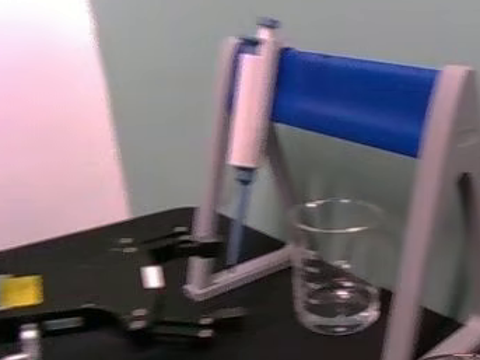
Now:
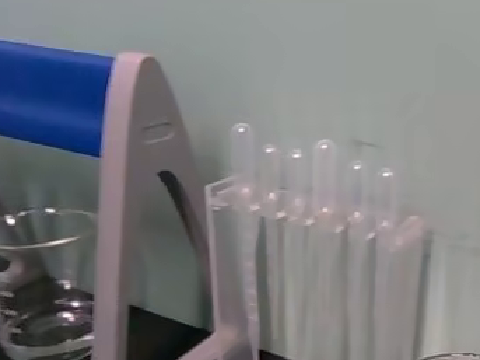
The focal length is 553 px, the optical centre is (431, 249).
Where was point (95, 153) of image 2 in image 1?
[413, 154]
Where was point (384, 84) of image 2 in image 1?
out of view
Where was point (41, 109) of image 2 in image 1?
[366, 115]
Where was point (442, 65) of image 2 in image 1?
out of view
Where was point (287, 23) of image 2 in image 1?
out of view
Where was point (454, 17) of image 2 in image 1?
out of view
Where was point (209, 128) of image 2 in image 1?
out of view
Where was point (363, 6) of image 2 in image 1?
out of view
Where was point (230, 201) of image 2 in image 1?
out of view
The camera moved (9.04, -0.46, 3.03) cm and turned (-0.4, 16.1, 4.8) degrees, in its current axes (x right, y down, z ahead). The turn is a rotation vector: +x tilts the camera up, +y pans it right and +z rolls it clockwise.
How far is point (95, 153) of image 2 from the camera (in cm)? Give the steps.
Same point in image 1: (413, 154)
Lens distortion: small
Corrected for the turn = (413, 154) rotated by (0.4, -16.1, -4.8) degrees = (243, 154)
Disparity in x = 243 - 95 = 148 px
Pixels from centre = 243 - 431 = -188 px
Depth = (focal length × move right - pixels from centre × move ahead) / disparity = (553 × 9.04 - (-188) × 3.03) / 148 = (4999.12 - (-569.64)) / 148 = 5568.76 / 148 = 37.6 cm
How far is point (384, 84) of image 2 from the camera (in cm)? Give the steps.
Same point in image 1: out of view, so can't triangulate
Estimated depth ≈ 38.9 cm
